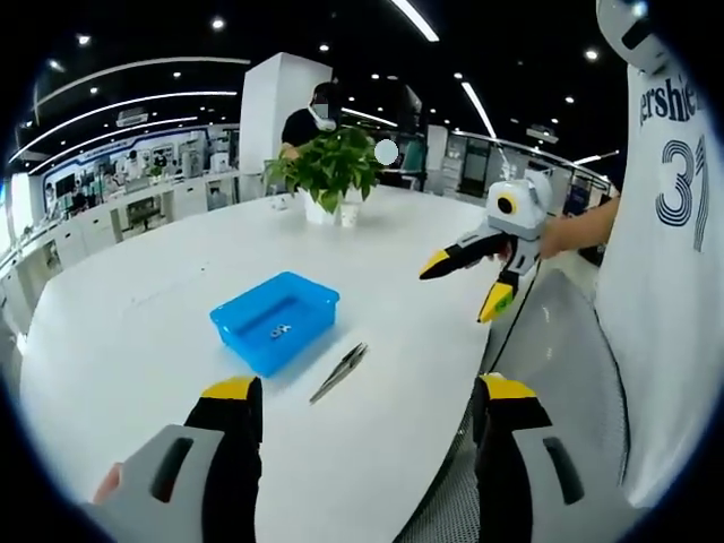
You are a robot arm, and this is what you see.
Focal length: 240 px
> Camera distance of the spot at pixel 239,270? Reply in plain English.
The camera is separated from the spot at pixel 239,270 by 49.6cm.
> what is distance of the spot at pixel 343,348 to the camera
Reply in plain English.
In this image, the depth of the spot at pixel 343,348 is roughly 33.6cm.
> Work out how far the spot at pixel 523,231 is from the camera's viewpoint. Reply in plain English.
Measured from the camera, the spot at pixel 523,231 is 24.6cm away.
> Which one is deeper in the image, the spot at pixel 190,128 or the spot at pixel 368,177? Reply in plain English.
Of the two, the spot at pixel 368,177 and the spot at pixel 190,128, the farther is the spot at pixel 190,128.
